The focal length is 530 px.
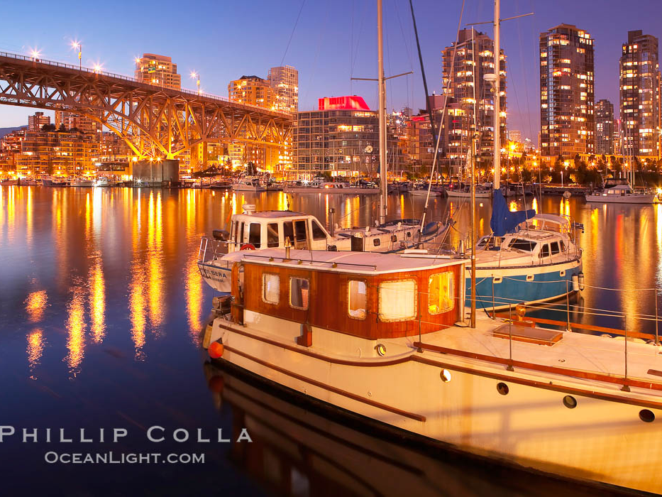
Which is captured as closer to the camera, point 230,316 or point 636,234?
point 230,316

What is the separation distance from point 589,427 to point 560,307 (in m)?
10.4

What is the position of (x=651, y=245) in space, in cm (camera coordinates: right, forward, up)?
(1841, 3012, 18)

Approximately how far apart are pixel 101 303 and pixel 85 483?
1048 centimetres

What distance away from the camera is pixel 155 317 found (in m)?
15.4

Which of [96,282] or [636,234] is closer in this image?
[96,282]

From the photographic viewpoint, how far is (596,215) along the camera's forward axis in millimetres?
50945

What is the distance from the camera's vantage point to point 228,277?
49.0 feet

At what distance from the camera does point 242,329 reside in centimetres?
1045

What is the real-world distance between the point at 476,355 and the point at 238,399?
15.9 feet

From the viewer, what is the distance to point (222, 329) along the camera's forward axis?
36.5ft

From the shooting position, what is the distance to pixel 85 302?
1726cm

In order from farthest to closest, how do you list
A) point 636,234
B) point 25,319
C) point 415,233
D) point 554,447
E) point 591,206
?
point 591,206
point 636,234
point 415,233
point 25,319
point 554,447

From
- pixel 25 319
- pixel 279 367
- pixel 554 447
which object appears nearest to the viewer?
pixel 554 447

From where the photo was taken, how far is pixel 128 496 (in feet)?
24.0

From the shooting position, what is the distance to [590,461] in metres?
6.39

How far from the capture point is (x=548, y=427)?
6576mm

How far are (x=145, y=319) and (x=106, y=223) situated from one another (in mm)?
32204

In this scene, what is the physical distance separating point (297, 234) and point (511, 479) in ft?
33.0

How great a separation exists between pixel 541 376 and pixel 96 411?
756cm

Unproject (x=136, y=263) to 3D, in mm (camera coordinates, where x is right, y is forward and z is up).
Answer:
(-9115, 24998, -685)

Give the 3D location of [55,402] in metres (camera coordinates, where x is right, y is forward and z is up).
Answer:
(-5.09, 9.88, -2.85)

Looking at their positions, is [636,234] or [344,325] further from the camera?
[636,234]
